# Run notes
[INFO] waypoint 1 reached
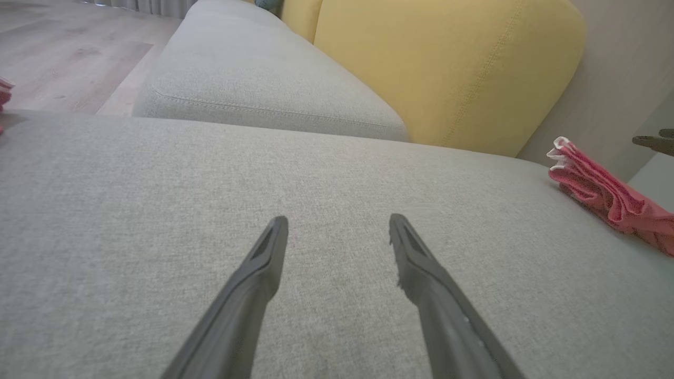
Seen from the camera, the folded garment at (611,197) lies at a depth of thirty-two centimetres.
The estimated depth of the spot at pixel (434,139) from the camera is sixty-two centimetres.
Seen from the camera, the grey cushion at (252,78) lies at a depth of forty-eight centimetres.
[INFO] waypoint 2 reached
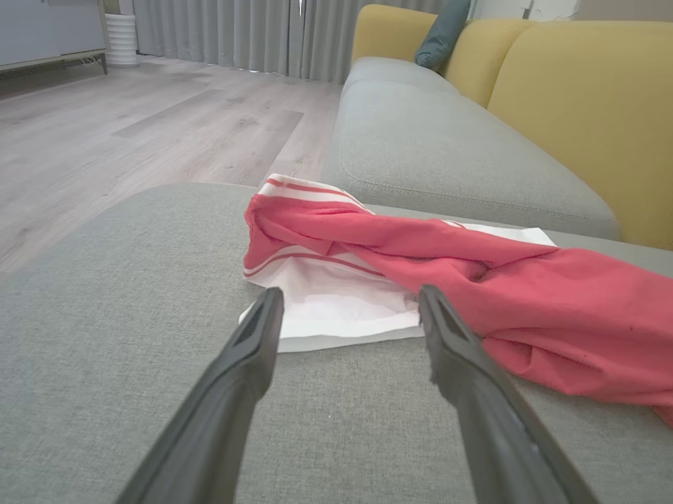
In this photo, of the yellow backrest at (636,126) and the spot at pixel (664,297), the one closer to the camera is the spot at pixel (664,297).
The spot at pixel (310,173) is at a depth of one hundred forty-four centimetres.
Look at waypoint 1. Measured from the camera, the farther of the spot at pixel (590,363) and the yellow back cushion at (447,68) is the yellow back cushion at (447,68).
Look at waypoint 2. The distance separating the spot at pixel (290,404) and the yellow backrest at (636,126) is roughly eighty-five centimetres.
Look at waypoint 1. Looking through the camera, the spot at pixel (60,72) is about one hundred six centimetres away.
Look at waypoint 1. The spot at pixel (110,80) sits one hundred twelve centimetres from the camera.
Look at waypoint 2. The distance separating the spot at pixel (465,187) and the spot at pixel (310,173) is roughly ninety-four centimetres.
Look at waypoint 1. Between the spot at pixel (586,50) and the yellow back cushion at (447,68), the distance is thirty-five centimetres.
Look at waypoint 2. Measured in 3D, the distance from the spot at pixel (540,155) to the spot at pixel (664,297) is seventy-one centimetres.
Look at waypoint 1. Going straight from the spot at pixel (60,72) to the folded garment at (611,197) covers one hundred eighty-three centimetres.
